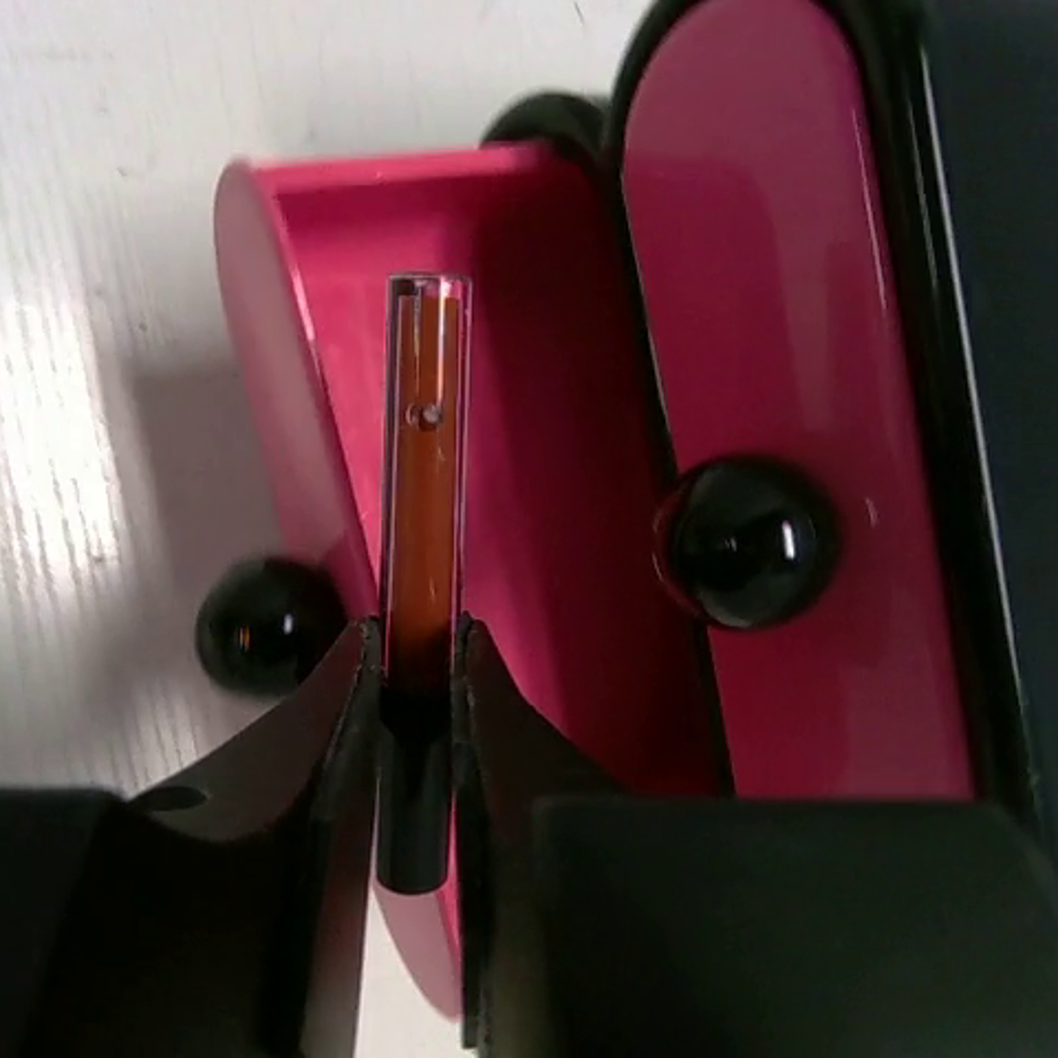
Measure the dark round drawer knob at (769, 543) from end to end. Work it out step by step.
Real size ~ 2.9 cm
Opposite edges: (657, 543), (836, 543)
Apparent size = 836 - 657 = 179 px
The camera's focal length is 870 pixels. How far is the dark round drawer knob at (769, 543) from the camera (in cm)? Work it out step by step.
Depth = focal length * real size / apparent size = 870 * 2.9 / 179 = 14.1 cm
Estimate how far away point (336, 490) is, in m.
0.159
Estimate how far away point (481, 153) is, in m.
0.178
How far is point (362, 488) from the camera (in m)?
0.162
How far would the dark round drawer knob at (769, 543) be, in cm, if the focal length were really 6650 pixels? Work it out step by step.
Depth = focal length * real size / apparent size = 6650 * 2.9 / 179 = 107.7 cm
